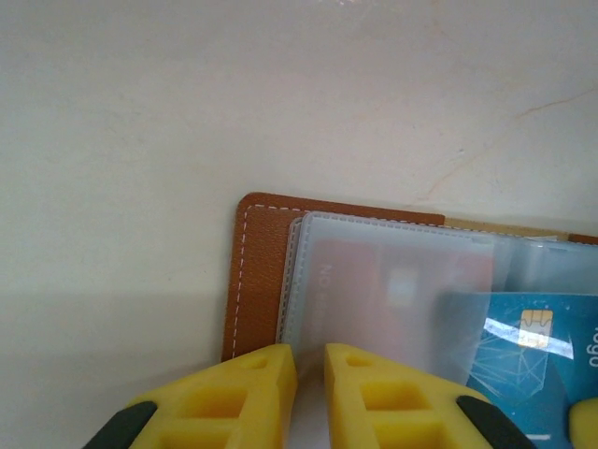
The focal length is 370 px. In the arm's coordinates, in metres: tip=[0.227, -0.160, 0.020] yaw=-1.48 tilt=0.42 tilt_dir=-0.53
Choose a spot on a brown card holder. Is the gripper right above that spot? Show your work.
Brown card holder: at (257, 280)
Going straight down, the gripper lands at: (304, 358)
Error right in the image: about -0.011 m
Error up in the image: about 0.021 m
Image right, in the arm's axes = (cos(yaw), sin(yaw)) = (cos(-1.48), sin(-1.48)) = (0.091, -0.996)
Image up, in the arm's axes = (-sin(yaw), cos(yaw)) = (0.996, 0.091)
Move = error right * image right + error up * image up = -0.011 * (0.091, -0.996) + 0.021 * (0.996, 0.091) = (0.020, 0.013) m
Target = tip + move = (0.227, -0.160) + (0.020, 0.013) = (0.247, -0.147) m
Length of the move = sqrt(0.020^2 + 0.013^2) = 0.024 m
Lined up (within 0.02 m)? 0.024 >= 0.02, so no
